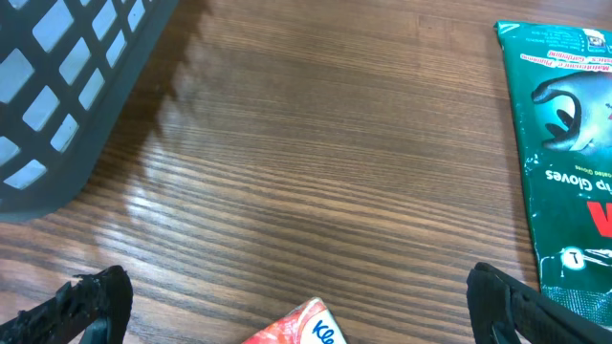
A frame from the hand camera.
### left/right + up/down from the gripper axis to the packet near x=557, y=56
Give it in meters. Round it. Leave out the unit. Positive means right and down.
(+0.24, -0.04)

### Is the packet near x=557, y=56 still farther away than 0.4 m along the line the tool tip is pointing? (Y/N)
N

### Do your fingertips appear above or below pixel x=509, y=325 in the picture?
above

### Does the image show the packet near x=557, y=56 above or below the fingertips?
above

